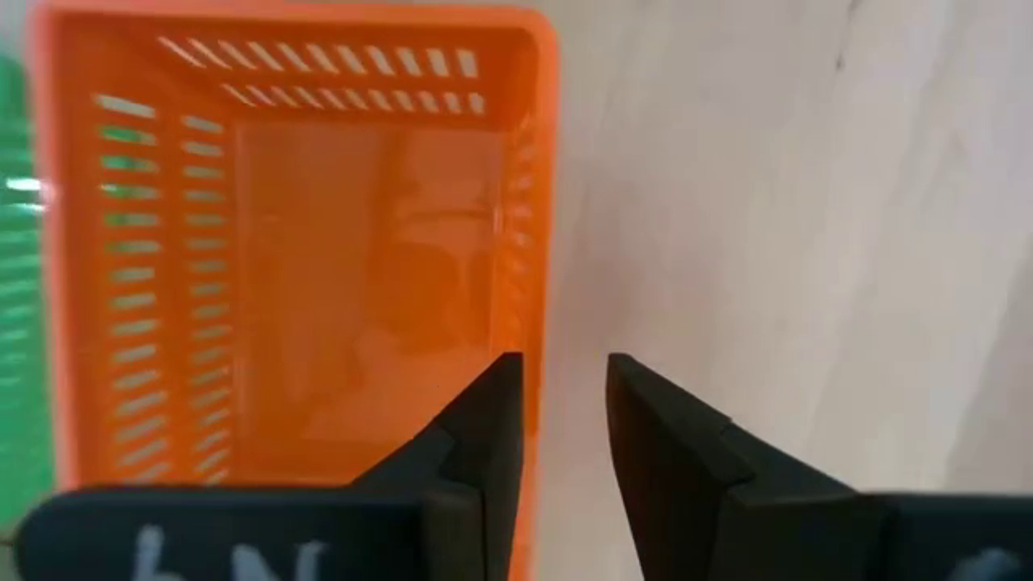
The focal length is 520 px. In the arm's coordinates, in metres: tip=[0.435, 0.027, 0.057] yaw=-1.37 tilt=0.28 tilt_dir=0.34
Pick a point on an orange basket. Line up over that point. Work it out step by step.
Orange basket: pixel (296, 147)
Going straight down, the gripper lands at: (554, 332)
Error right in the image ~ -0.081 m
Error up in the image ~ 0.057 m
Image right, in the arm's axes = (cos(yaw), sin(yaw)) = (cos(-1.37), sin(-1.37)) = (0.199, -0.980)
Image up, in the arm's axes = (-sin(yaw), cos(yaw)) = (0.980, 0.199)
Move = error right * image right + error up * image up = -0.081 * (0.199, -0.980) + 0.057 * (0.980, 0.199) = (0.040, 0.091) m
New position = tip + move = (0.435, 0.027) + (0.040, 0.091) = (0.475, 0.118) m
Distance to move = sqrt(0.040**2 + 0.091**2) = 0.099 m
Already lined up (within 0.02 m)? 0.099 >= 0.02, so no
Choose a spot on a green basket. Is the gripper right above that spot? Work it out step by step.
Green basket: pixel (26, 457)
Going straight down, the gripper lands at: (554, 332)
Error right in the image ~ -0.172 m
Error up in the image ~ -0.043 m
Image right, in the arm's axes = (cos(yaw), sin(yaw)) = (cos(-1.37), sin(-1.37)) = (0.199, -0.980)
Image up, in the arm's axes = (-sin(yaw), cos(yaw)) = (0.980, 0.199)
Move = error right * image right + error up * image up = -0.172 * (0.199, -0.980) + (-0.043) * (0.980, 0.199) = (-0.076, 0.160) m
New position = tip + move = (0.435, 0.027) + (-0.076, 0.160) = (0.359, 0.187) m
Distance to move = sqrt((-0.076)**2 + 0.160**2) = 0.177 m
Lined up (within 0.02 m)? 0.177 >= 0.02, so no
